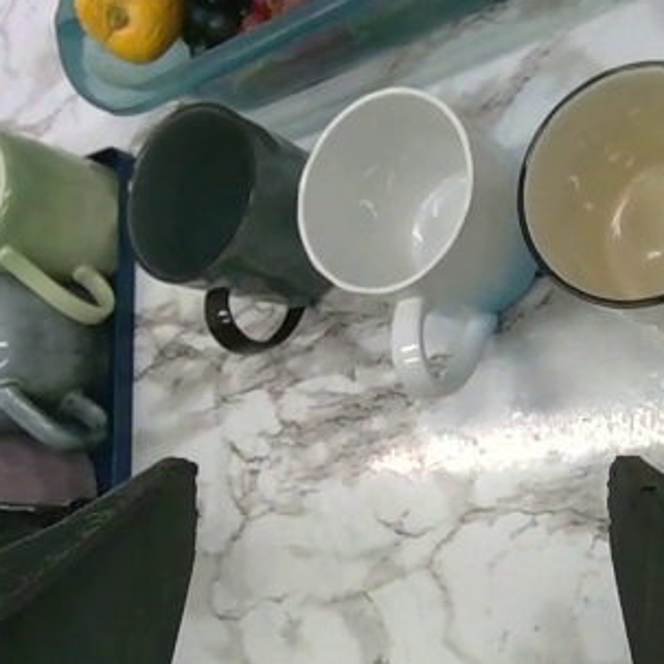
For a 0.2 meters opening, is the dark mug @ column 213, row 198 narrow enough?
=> Yes.
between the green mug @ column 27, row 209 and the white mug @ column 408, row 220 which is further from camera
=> green mug
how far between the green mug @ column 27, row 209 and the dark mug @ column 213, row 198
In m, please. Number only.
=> 0.148
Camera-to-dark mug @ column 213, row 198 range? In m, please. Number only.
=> 0.435
